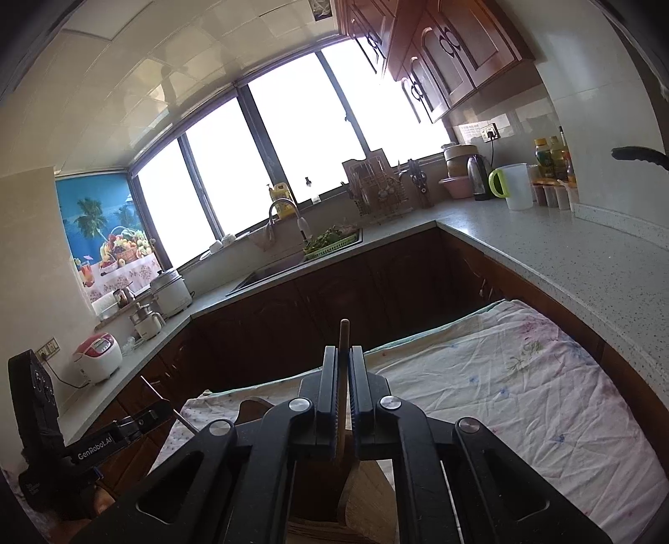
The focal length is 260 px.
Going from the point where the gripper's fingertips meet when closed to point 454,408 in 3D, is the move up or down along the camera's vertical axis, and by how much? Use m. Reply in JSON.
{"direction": "down", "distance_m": 0.122}

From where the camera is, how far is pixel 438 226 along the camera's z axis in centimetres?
103.6

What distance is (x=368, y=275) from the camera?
3.872 feet

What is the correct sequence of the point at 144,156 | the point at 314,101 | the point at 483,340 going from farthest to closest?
1. the point at 144,156
2. the point at 314,101
3. the point at 483,340

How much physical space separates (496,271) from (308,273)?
0.827m

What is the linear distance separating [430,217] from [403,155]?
76.9 centimetres

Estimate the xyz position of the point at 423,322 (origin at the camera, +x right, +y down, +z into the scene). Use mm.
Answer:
(423, 176, 1245)

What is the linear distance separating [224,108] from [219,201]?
2.666ft

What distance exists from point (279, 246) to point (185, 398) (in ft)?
3.747

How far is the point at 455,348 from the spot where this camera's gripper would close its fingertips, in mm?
327

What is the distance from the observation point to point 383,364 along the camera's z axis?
1.407ft

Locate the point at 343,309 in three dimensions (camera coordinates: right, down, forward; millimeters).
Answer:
(18, 106, 1252)

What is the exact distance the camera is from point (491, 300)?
669mm

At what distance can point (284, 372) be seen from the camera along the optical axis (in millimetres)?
1429

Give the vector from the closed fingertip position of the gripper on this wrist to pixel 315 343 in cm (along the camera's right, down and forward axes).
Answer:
(-12.7, 26.3, 121.0)

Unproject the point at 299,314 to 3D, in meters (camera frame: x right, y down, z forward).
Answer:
(-0.202, 0.140, 1.283)

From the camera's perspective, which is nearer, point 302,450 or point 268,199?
point 302,450

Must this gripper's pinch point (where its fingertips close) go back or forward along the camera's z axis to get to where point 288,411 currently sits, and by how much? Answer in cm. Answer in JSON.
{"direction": "back", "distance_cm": 5.3}

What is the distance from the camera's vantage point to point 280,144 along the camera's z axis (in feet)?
5.483

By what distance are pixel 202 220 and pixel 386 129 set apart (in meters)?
1.631

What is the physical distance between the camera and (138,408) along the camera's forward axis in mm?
786

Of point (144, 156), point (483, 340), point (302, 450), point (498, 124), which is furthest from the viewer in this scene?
point (144, 156)

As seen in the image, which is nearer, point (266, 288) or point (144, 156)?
point (266, 288)

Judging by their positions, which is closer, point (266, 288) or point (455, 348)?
point (455, 348)

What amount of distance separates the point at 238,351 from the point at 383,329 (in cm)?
84.1

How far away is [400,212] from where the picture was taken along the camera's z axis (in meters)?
1.446

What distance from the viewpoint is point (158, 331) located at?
1.260m
